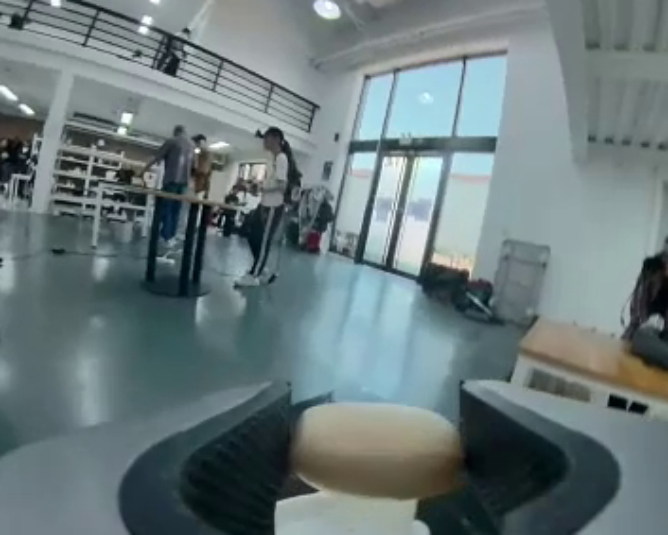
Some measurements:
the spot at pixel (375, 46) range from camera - 15.6ft
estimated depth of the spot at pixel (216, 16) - 13.9ft
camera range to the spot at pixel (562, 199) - 9.7ft
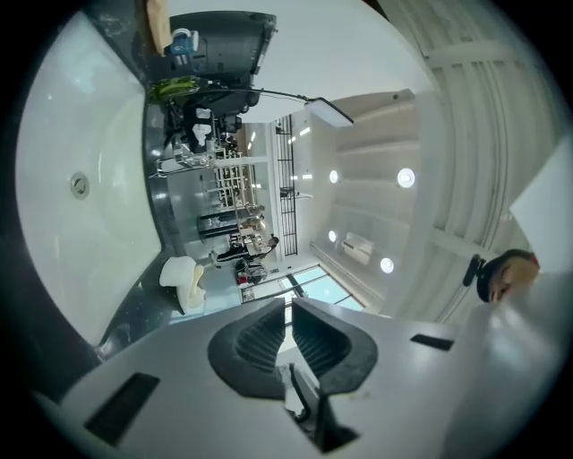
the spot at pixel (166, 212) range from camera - 1.1ft
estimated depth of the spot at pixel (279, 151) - 18.3ft
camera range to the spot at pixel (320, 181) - 20.9ft
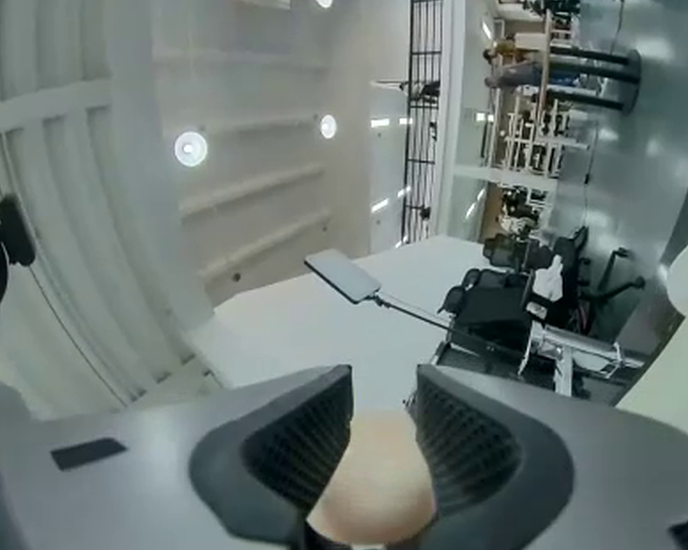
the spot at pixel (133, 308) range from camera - 5.3ft
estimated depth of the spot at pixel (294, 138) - 18.8ft
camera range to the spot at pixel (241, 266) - 19.4ft
